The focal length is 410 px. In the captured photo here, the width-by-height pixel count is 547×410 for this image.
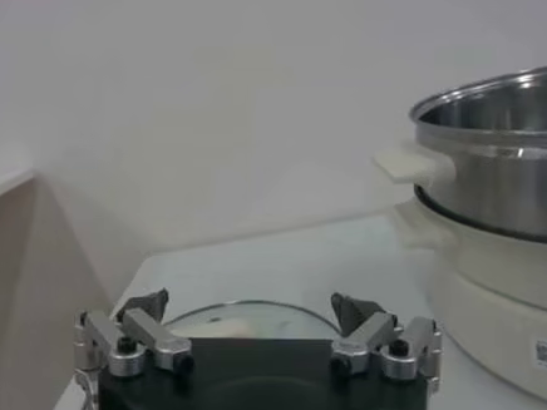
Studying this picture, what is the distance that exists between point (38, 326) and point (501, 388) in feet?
2.808

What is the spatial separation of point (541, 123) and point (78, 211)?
72.9cm

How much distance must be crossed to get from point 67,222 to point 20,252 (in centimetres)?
13.0

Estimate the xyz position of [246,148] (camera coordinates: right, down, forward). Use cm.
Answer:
(-4.8, -9.8, 71.6)

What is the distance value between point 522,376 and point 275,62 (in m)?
0.529

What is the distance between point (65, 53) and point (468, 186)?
653 mm

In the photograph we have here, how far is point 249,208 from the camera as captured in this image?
29.57 inches

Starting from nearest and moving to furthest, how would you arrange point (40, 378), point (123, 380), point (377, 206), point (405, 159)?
1. point (123, 380)
2. point (405, 159)
3. point (377, 206)
4. point (40, 378)

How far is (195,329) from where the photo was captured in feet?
1.692

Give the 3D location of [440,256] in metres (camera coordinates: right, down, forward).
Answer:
(0.148, 0.046, 0.382)

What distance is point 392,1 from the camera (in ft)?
2.113

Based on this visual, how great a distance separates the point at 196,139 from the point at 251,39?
0.190 meters

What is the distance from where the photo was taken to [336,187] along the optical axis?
73.8cm

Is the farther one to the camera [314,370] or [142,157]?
[142,157]

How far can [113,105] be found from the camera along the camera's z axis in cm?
69.4

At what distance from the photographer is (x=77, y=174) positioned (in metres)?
0.734

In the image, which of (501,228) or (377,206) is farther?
(377,206)

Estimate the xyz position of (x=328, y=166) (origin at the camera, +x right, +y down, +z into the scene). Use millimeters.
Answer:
(93, -67, 726)

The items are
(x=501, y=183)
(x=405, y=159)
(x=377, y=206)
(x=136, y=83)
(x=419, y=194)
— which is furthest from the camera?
(x=377, y=206)

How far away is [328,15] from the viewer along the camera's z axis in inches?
25.56

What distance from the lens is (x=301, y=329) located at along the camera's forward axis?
0.489 meters

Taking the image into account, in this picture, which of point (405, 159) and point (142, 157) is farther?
point (142, 157)

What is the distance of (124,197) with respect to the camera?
748 mm
